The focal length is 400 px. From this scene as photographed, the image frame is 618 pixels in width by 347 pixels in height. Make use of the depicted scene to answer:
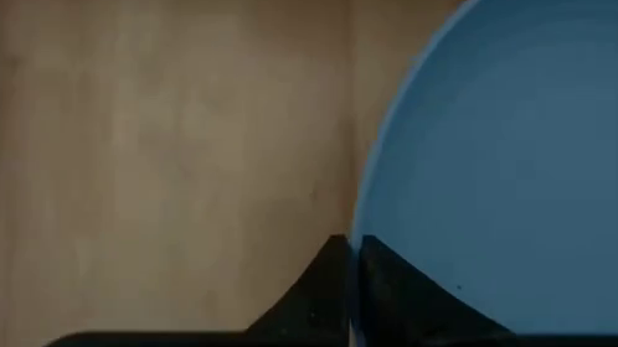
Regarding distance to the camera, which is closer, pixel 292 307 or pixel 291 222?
pixel 292 307

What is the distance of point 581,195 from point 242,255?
0.13 m

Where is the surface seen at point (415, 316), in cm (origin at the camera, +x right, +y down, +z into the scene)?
(1.7, 2.3, 6.2)

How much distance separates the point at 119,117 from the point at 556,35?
163mm

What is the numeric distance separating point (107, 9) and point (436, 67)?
0.430ft

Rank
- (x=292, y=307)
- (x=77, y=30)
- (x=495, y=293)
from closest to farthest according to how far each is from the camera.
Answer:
(x=292, y=307), (x=495, y=293), (x=77, y=30)

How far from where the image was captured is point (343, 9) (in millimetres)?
173

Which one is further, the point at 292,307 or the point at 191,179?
the point at 191,179

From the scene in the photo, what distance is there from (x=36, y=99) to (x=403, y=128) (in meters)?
0.14

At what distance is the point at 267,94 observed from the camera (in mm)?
165

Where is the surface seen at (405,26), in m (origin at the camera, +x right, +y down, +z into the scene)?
(0.042, -0.063, 0.174)

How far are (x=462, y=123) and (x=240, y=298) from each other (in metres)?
0.10

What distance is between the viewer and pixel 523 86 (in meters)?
0.14

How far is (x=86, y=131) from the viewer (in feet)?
0.51

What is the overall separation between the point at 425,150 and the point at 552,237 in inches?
2.35

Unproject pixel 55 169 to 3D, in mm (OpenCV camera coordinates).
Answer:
(-96, -1, 154)

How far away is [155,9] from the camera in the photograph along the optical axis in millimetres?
167

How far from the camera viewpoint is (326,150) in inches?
6.44

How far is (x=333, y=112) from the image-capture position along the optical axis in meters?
0.17

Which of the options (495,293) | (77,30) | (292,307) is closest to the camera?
(292,307)

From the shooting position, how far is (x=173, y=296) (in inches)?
5.89

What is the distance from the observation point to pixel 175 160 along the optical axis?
15.8 centimetres
